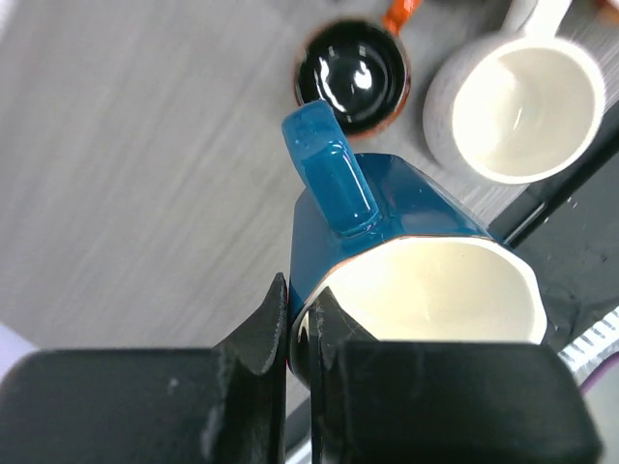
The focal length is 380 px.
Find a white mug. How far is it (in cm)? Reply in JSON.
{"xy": [515, 106], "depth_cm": 28.4}
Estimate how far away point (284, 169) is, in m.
0.325
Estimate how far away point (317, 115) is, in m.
0.110
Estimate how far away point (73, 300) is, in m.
0.403
